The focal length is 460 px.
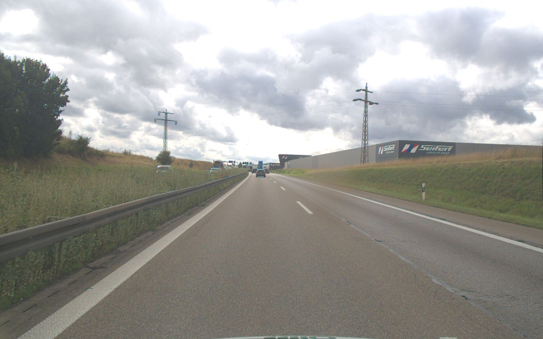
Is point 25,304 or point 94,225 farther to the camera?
point 94,225

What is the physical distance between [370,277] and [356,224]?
639 cm

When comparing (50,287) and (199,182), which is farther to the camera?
(199,182)

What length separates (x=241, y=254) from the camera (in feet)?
26.6

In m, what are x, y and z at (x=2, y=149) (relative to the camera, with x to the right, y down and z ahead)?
(-22.81, -1.34, 38.12)

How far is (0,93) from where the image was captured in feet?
116

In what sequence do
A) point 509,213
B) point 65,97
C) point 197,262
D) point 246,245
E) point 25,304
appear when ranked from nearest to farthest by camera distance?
point 25,304, point 197,262, point 246,245, point 509,213, point 65,97

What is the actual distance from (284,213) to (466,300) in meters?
10.5

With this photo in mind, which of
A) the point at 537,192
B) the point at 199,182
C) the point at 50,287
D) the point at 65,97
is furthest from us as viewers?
the point at 65,97

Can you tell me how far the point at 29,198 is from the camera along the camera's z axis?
7016mm

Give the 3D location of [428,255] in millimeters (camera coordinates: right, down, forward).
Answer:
(2775, 1544, 8334)

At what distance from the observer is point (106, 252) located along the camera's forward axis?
799 centimetres

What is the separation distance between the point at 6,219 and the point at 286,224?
26.5 feet

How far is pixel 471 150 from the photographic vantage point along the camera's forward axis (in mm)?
32810

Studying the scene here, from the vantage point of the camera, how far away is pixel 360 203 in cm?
2106

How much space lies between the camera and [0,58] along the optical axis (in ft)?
129

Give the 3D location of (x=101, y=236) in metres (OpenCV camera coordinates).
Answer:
(-2.96, 1.13, 7.76)

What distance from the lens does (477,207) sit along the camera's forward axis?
67.8 feet

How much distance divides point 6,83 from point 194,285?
1440 inches

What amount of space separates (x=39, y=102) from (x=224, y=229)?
119ft

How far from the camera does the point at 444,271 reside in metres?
7.04

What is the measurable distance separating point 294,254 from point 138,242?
3.42m

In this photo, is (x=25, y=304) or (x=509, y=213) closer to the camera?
(x=25, y=304)
